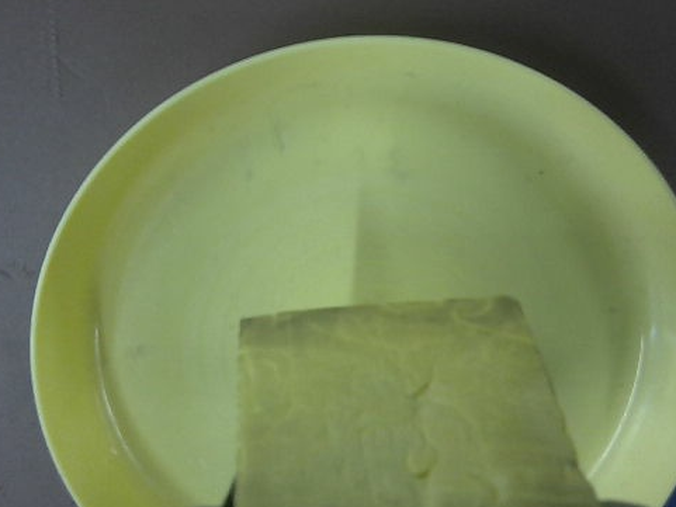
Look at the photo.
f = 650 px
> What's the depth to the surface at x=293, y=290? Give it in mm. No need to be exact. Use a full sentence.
The camera sees the surface at x=293, y=290 at a depth of 194 mm.
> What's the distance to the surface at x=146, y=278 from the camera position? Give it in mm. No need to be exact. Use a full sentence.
In camera coordinates, the surface at x=146, y=278 has a depth of 192 mm.
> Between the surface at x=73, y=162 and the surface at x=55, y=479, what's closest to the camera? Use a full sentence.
Looking at the surface at x=73, y=162 and the surface at x=55, y=479, what sits nearer the lens is the surface at x=73, y=162.
